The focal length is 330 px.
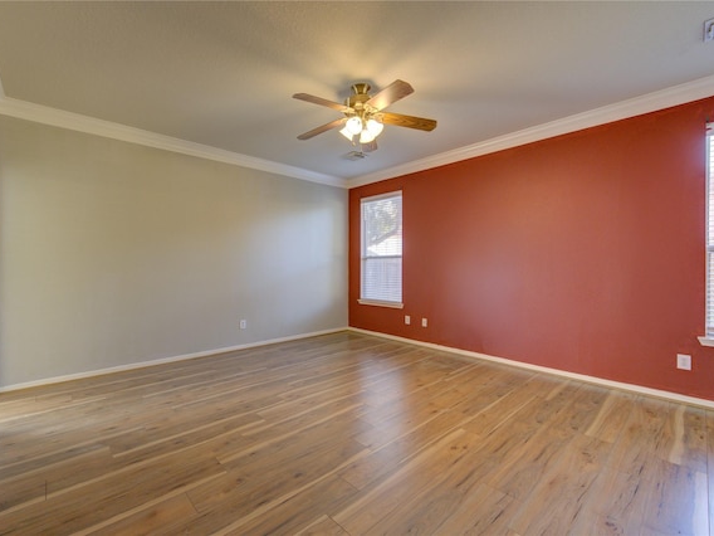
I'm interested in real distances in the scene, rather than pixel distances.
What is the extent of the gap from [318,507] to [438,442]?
0.93 m

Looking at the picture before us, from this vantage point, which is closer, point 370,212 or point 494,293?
point 494,293

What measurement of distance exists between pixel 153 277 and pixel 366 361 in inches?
104

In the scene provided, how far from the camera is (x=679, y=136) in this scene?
2906mm

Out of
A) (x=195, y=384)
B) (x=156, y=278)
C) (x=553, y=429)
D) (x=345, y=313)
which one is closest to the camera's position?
(x=553, y=429)

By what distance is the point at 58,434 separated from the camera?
222cm

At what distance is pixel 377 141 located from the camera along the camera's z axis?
3912 mm

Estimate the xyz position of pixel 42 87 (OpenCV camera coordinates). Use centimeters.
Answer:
(-258, -148, 266)

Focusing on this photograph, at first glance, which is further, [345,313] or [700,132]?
[345,313]

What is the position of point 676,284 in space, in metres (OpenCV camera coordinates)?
(2.70, 0.14, 2.92)

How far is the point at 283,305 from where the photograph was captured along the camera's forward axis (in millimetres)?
4960

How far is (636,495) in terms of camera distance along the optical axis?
174 cm

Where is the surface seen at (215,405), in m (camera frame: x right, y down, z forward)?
(-1.17, 1.13, 2.72)

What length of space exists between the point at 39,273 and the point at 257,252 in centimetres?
227

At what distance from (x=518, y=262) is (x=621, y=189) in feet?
3.72

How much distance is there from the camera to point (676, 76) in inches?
105

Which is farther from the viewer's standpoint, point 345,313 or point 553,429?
point 345,313

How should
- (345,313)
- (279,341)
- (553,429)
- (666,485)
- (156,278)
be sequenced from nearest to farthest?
(666,485) → (553,429) → (156,278) → (279,341) → (345,313)

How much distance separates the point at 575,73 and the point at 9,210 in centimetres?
491

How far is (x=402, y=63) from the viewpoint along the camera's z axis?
2408mm

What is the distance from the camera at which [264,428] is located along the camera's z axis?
92.7 inches

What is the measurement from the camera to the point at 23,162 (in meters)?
2.99

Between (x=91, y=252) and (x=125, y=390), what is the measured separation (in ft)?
4.79
